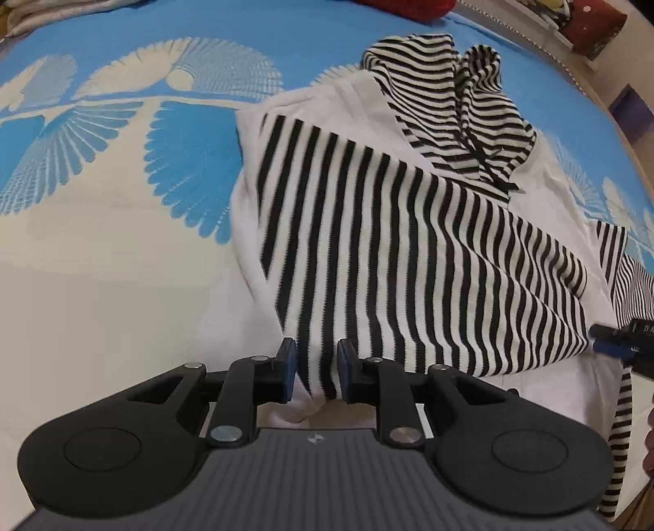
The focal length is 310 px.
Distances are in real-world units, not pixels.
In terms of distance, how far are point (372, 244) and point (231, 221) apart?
106 mm

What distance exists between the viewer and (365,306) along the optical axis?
0.683 feet

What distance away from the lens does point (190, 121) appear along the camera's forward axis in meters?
0.255

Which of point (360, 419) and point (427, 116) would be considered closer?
point (360, 419)

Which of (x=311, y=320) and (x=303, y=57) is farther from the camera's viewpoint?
(x=303, y=57)

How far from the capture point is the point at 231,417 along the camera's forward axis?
0.214ft

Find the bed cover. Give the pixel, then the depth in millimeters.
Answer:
(122, 183), 220 millimeters

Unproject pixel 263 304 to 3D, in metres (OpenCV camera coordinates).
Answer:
(-0.038, 0.020, 0.190)

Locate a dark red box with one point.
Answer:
[596, 20]

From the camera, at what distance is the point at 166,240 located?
0.214m

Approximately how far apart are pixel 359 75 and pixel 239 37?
0.203 meters

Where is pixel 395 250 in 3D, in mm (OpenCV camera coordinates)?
(56, -18, 231)

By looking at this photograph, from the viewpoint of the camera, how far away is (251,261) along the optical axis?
0.199 m

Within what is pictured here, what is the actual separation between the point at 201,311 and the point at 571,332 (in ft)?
1.137

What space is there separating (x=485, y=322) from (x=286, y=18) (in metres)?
0.521

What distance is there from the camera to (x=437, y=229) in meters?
0.245

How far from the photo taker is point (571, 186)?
38.2 centimetres

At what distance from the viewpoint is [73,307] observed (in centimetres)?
17.8

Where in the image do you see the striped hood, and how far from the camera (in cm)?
(453, 102), 31.8 cm
